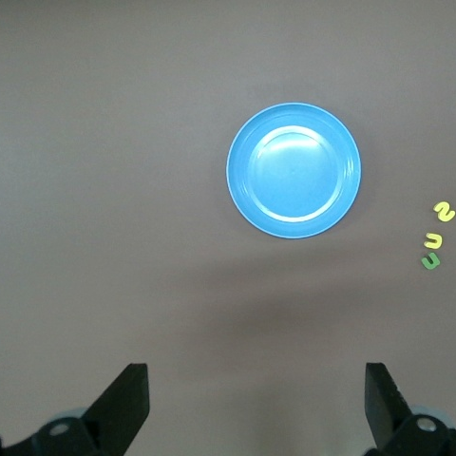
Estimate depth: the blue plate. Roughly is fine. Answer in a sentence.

The depth is 56 centimeters.

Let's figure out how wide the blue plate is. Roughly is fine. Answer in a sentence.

I'd estimate 20 centimeters.

